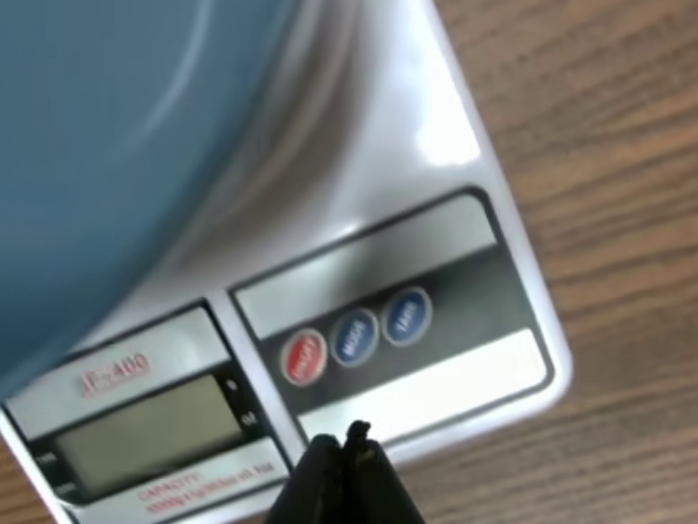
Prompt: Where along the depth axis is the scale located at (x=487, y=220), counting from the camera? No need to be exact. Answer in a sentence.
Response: In this image, the depth of the scale located at (x=487, y=220) is roughly 13 centimetres.

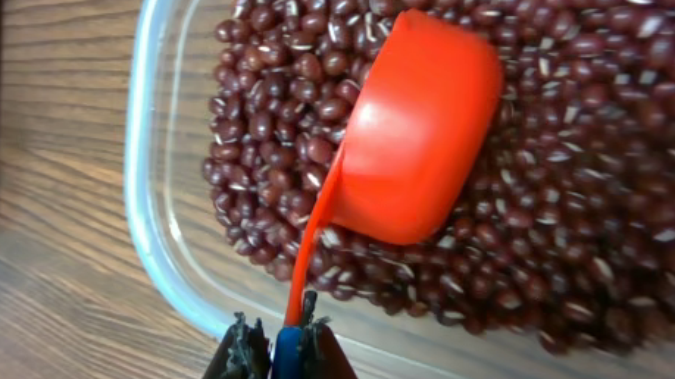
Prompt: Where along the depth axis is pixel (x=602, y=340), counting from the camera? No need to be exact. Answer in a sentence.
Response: In this image, the depth of pixel (x=602, y=340) is roughly 12 centimetres.

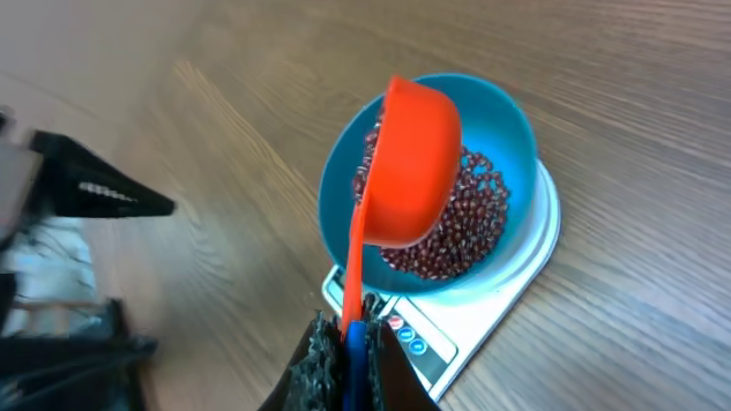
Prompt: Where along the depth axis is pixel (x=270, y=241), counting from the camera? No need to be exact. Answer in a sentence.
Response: In this image, the depth of pixel (x=270, y=241) is roughly 47 centimetres.

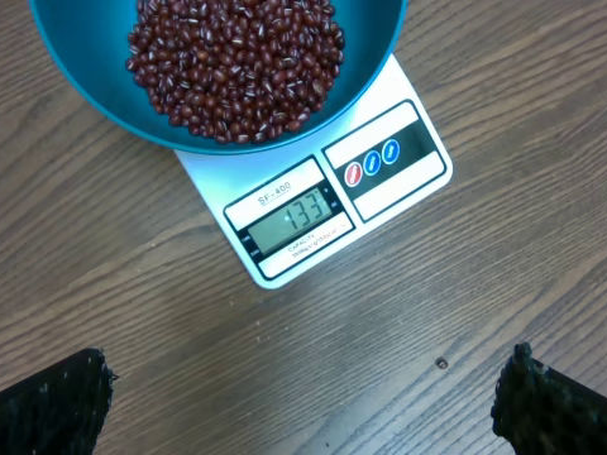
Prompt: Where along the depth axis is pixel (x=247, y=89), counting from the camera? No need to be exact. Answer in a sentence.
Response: In this image, the depth of pixel (x=247, y=89) is roughly 22 centimetres.

